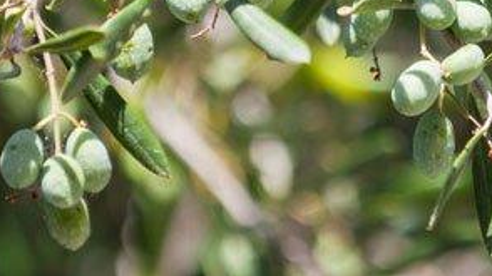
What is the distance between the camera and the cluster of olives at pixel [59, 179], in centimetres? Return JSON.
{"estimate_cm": 63.2}
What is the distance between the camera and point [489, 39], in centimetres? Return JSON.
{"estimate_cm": 66.8}
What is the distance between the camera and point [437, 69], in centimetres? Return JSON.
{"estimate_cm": 64.6}
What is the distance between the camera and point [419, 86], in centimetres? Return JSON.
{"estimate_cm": 64.0}
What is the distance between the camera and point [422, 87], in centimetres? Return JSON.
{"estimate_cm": 64.0}
